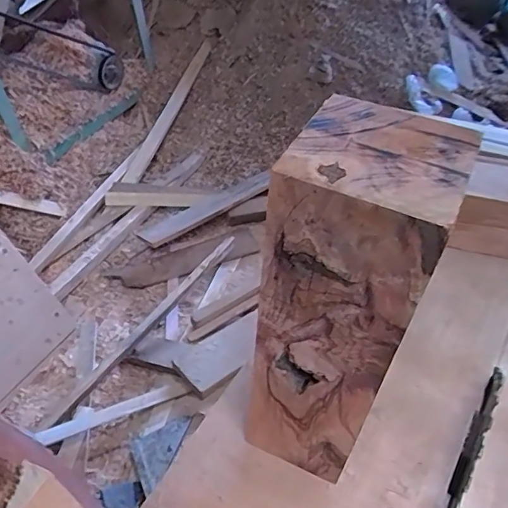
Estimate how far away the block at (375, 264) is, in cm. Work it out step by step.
Edges: (396, 108), (266, 451)
Actual span ≈ 30.0 cm
Span in the image = √((396 - 266)² + (451 - 108)²) = 367 px
Focal length ≈ 500 px
Distance = focal length · actual span / span in the image = 500 · 30.0 / 367 = 40.9 cm
